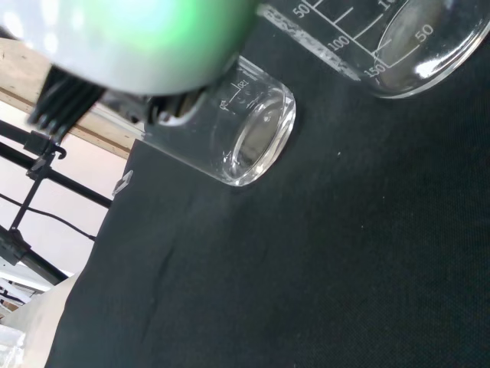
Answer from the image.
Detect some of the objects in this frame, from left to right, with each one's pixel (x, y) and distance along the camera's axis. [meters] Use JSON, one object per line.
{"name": "clear plastic bag", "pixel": [11, 340], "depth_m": 0.630}
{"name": "black metal stand", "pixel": [14, 249], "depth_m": 0.602}
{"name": "clear glass beaker", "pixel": [239, 126], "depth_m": 0.270}
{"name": "clear glass beaker", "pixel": [396, 48], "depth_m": 0.150}

